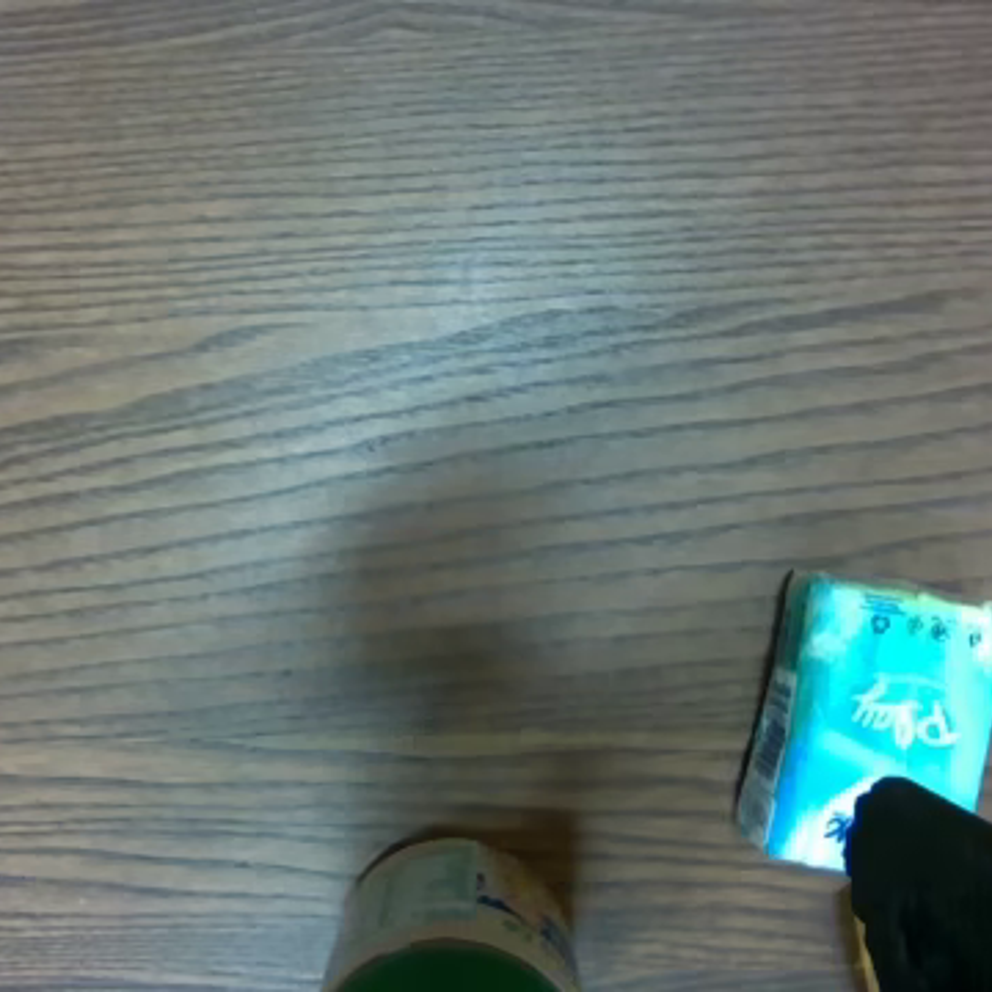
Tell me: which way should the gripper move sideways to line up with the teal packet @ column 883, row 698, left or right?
right
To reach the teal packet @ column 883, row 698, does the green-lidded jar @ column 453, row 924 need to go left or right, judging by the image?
right
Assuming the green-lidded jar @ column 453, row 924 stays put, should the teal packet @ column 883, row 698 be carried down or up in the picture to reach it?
down
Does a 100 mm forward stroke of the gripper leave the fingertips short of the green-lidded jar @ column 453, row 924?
no
